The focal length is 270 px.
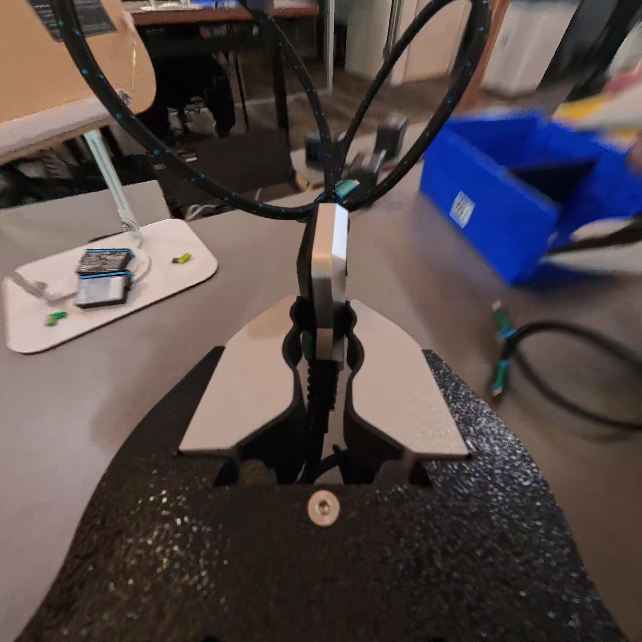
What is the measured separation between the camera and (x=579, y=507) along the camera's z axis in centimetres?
20.3

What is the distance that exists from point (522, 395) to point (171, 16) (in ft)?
5.541

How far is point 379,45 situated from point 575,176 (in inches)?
188.40

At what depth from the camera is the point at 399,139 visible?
1.805 ft

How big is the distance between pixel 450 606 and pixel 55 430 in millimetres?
315

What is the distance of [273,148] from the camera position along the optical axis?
0.527m

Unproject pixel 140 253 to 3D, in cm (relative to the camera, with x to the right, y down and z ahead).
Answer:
(-24.6, -9.2, 36.8)

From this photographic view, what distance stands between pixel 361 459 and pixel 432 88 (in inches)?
196.90

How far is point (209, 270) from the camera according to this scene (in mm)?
355

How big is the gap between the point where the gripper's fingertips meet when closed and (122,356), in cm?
24.7

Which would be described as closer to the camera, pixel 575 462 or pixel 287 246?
pixel 575 462

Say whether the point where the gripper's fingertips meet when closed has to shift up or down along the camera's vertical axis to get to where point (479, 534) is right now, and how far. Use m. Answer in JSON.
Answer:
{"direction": "down", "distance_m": 0.046}

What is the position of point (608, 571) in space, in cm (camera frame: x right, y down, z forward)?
(19.3, 16.8, 18.1)

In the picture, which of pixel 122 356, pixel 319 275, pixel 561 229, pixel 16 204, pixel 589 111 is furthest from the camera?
pixel 16 204

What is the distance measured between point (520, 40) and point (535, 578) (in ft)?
16.797

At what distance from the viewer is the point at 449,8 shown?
357.6 centimetres

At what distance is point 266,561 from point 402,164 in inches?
6.58

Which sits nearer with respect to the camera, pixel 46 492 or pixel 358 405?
pixel 358 405

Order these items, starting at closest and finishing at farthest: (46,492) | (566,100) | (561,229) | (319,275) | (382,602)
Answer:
(382,602) → (319,275) → (46,492) → (561,229) → (566,100)

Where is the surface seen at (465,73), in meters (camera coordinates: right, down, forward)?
(0.066, -0.113, 0.123)

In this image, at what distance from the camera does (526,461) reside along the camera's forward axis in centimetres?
6.1

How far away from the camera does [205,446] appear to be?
0.063 metres

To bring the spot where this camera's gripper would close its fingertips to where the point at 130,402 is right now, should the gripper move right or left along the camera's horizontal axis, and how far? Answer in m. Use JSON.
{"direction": "left", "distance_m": 0.175}

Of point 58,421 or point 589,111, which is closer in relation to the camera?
point 58,421

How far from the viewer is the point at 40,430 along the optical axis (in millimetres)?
230

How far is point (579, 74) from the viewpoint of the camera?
11.931 feet

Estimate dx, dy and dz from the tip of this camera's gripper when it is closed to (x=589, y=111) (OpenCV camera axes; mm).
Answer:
(458, -349, 316)
